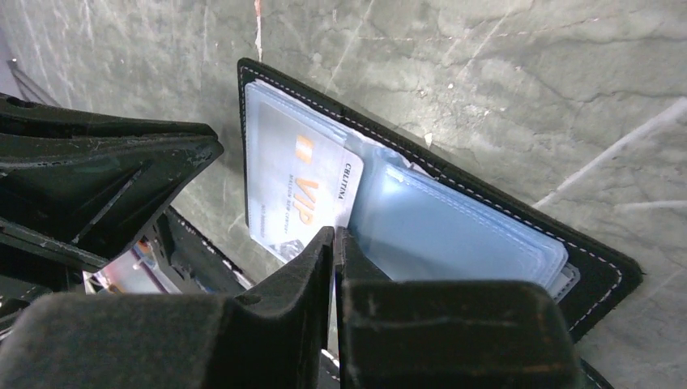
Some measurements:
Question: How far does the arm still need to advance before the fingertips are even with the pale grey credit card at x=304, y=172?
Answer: 2.2 cm forward.

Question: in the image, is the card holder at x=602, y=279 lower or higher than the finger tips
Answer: Lower.

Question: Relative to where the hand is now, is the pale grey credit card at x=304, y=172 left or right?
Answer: left

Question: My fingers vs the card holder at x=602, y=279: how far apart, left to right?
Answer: 7.4 cm right.

